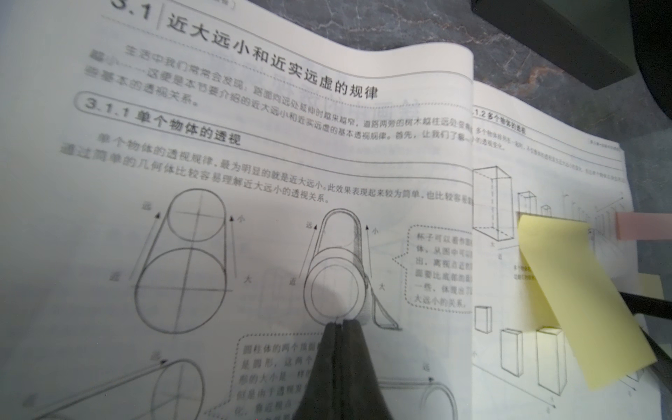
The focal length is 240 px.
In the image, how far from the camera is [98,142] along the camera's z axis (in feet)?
0.253

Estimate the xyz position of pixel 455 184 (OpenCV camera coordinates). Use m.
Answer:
(0.052, -0.008, 0.106)

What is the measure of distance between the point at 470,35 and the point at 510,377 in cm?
19.3

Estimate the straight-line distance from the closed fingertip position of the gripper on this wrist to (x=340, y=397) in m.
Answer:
0.025

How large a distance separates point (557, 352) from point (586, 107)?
20.0 cm

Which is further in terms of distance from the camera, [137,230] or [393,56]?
[393,56]

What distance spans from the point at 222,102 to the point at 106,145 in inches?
1.56

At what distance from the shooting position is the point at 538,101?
0.180m

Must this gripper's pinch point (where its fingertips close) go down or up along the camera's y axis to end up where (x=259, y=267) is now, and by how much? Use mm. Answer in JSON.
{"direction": "up", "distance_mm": 28}

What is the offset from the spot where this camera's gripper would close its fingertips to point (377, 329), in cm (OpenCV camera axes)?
(1.6, -0.2, 0.1)

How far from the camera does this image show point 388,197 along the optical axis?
107mm

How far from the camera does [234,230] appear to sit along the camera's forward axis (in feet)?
0.292

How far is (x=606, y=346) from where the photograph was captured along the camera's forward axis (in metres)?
0.122

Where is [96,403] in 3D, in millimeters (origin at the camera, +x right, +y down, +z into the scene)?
(-71, 55, 69)

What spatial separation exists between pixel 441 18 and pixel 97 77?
17.9cm

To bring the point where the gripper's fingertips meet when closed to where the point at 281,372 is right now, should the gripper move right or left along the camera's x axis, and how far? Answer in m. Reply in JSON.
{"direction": "left", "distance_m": 0.021}

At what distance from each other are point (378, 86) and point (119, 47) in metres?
0.104

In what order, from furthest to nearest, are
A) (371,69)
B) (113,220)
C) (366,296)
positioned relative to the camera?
(371,69), (366,296), (113,220)

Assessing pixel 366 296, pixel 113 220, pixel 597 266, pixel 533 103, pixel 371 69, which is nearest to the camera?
pixel 113 220

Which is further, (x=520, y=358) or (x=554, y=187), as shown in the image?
(x=554, y=187)

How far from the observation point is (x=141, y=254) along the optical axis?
7.8 cm

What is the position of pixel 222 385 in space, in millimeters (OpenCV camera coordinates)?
(-40, 58, 80)

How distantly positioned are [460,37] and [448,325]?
166 mm

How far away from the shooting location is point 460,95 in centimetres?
11.1

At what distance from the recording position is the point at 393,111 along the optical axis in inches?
4.47

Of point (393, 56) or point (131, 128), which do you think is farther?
point (393, 56)

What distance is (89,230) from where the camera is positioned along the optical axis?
0.074 m
